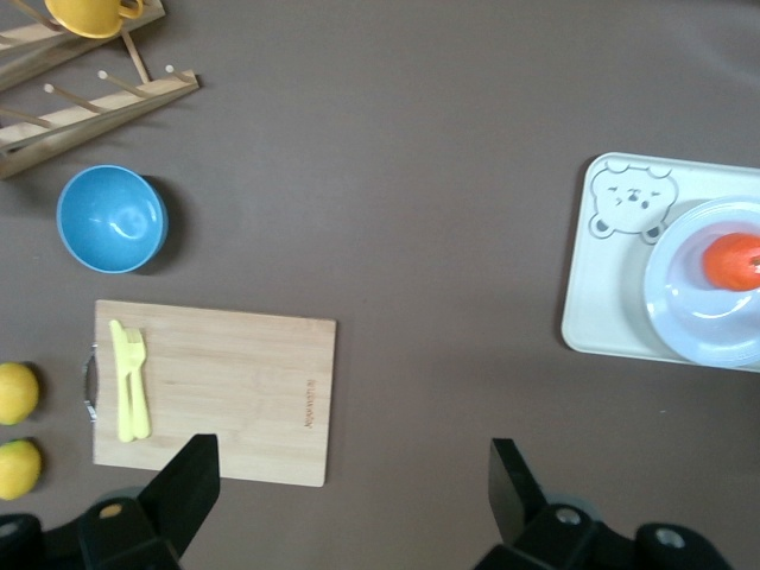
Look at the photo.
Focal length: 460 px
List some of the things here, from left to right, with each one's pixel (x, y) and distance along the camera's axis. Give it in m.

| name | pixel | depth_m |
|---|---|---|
| yellow lemon | [19, 387] | 0.613 |
| wooden mug rack | [37, 48] | 0.551 |
| blue bowl | [109, 217] | 0.610 |
| yellow knife | [122, 361] | 0.627 |
| yellow fork | [135, 346] | 0.626 |
| wooden cutting board | [263, 384] | 0.632 |
| white tray | [628, 201] | 0.607 |
| white plate | [705, 324] | 0.622 |
| orange tomato | [732, 263] | 0.557 |

